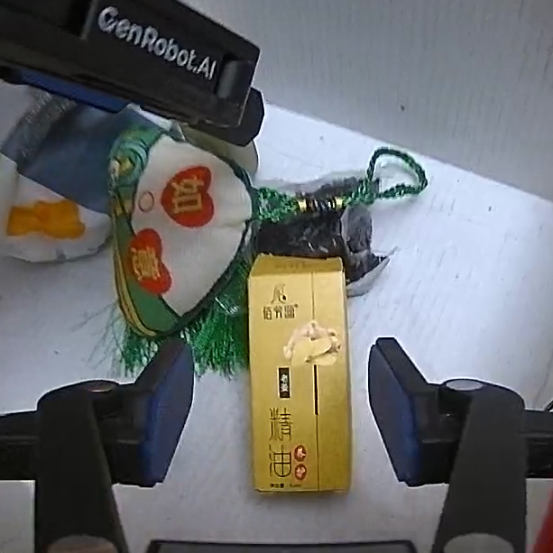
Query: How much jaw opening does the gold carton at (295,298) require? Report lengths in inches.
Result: 1.2 inches.
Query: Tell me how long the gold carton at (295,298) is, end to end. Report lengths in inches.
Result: 2.9 inches.
